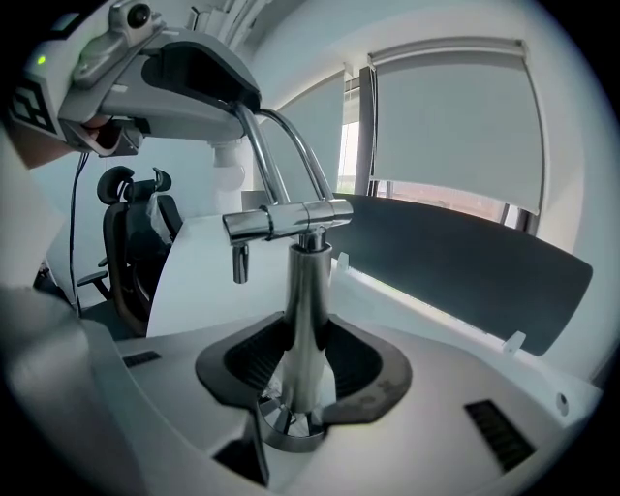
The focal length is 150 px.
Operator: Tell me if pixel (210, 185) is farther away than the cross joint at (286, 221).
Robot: yes
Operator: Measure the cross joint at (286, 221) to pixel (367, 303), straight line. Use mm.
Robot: 375 mm
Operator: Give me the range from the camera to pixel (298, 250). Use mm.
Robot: 78 mm
